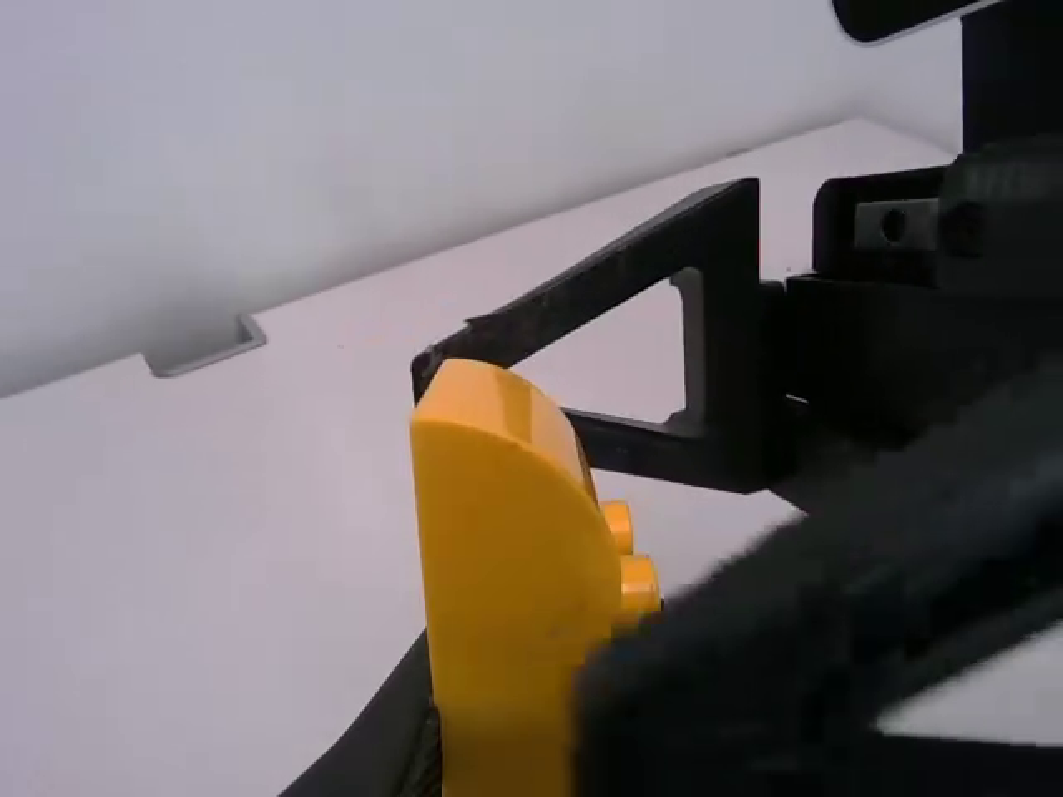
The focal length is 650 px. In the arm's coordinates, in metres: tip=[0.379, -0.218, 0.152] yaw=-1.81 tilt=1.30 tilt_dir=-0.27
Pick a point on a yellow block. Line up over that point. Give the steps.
Yellow block: pixel (507, 581)
Spot straight below the gripper: (549, 640)
Gap right in the picture: about -0.007 m
Gap up in the picture: about -0.012 m, ignoring height (the point only appears above the landing spot because of the viewpoint)
Picture right, in the arm's axes = (cos(yaw), sin(yaw)) = (cos(-1.81), sin(-1.81)) = (-0.237, -0.972)
Picture up, in the arm's axes = (-sin(yaw), cos(yaw)) = (0.972, -0.237)
Move = gap right * picture right + gap up * picture up = -0.007 * (-0.237, -0.972) + (-0.012) * (0.972, -0.237) = (-0.010, 0.010) m
New position = tip + move = (0.379, -0.218) + (-0.010, 0.010) = (0.369, -0.208) m
Distance to move = sqrt((-0.010)^2 + 0.010^2) = 0.014 m
Lined up before moving (within 0.02 m)? 0.014 < 0.02, so yes
